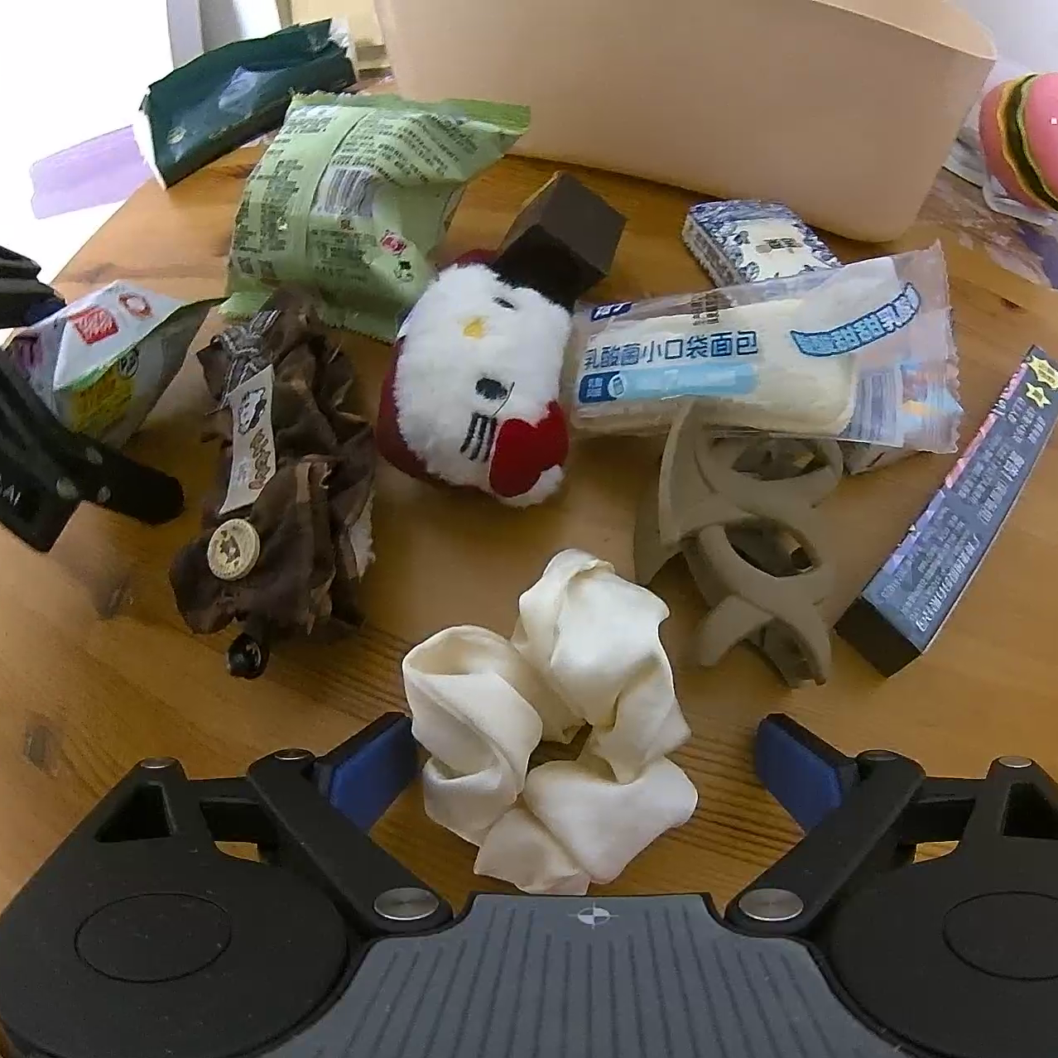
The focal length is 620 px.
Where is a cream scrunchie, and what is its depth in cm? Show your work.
Position in the image: (585, 659)
Edges: (425, 748), (677, 703)
Span in pixels = √((677 - 425)² + (748 - 703)²) = 256 px
Real span ≈ 5.6 cm
Depth = focal length · real span / span in pixels = 620 · 5.6 / 256 = 13.6 cm
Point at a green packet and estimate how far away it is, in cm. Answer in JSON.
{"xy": [350, 199], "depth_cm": 17.3}
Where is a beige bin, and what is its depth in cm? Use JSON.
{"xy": [834, 110], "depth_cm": 18.5}
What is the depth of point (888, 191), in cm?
21.4
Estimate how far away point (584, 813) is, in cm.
12.8
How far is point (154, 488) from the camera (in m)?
0.17
